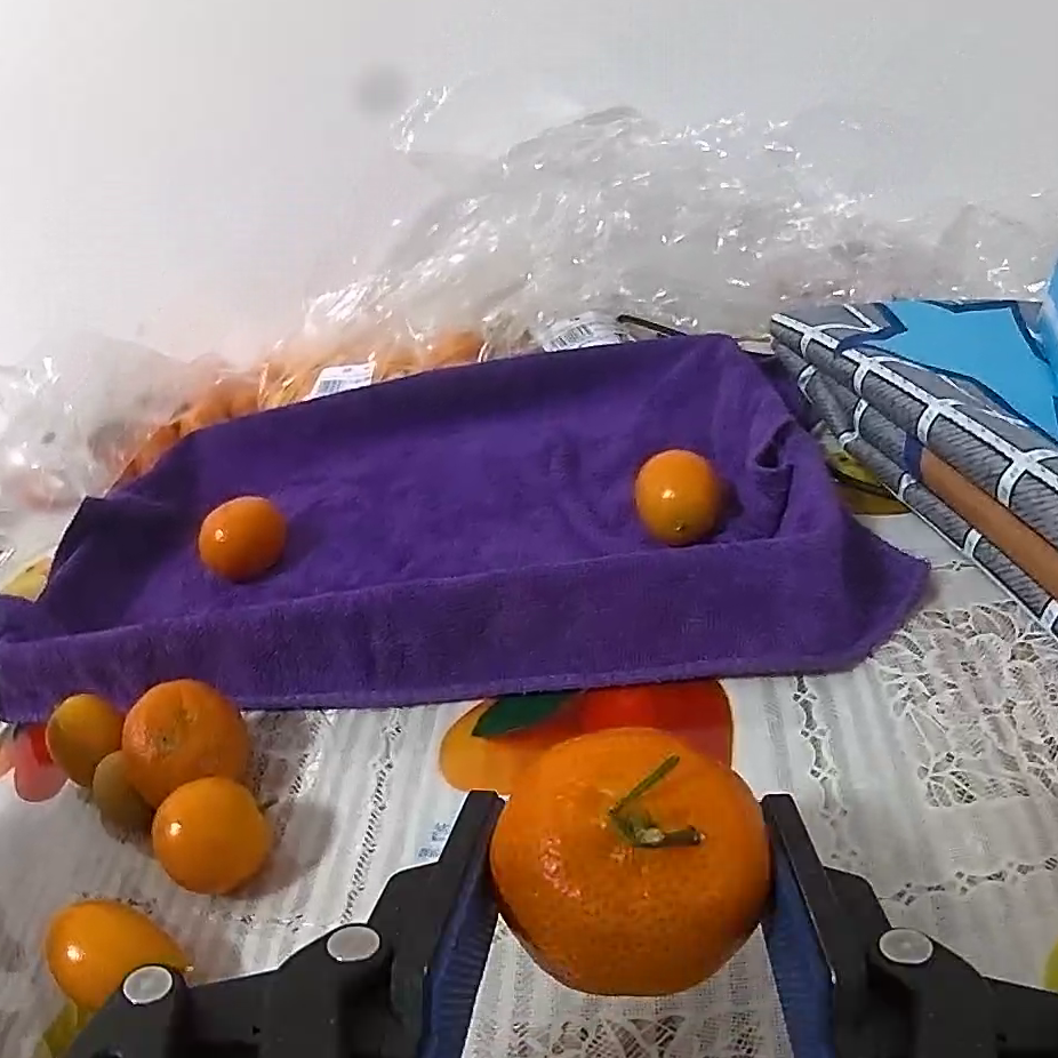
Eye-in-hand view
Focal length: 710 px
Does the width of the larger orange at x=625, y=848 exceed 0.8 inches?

Yes

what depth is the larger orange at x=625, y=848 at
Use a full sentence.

In this image, the depth of the larger orange at x=625, y=848 is roughly 9.2 centimeters.

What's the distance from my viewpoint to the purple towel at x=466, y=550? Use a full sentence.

From the lens, the purple towel at x=466, y=550 is about 26.8 centimeters away.

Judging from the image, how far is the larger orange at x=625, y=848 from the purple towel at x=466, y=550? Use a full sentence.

Measured point to point, the larger orange at x=625, y=848 and the purple towel at x=466, y=550 are 19.7 centimeters apart.

